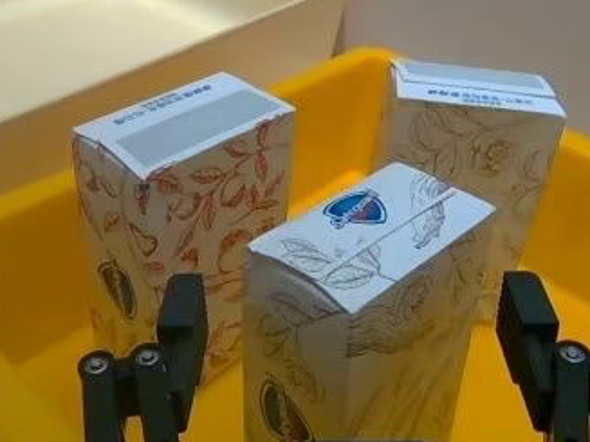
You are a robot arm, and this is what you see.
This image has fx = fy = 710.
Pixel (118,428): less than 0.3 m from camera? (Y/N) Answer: Y
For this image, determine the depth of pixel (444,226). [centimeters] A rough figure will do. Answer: 18 cm
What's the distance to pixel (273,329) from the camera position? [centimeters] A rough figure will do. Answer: 18 cm
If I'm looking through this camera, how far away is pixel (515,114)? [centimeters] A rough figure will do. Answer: 24 cm
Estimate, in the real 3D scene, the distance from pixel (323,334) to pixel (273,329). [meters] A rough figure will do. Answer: 0.02 m
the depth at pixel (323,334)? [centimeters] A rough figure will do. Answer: 16 cm
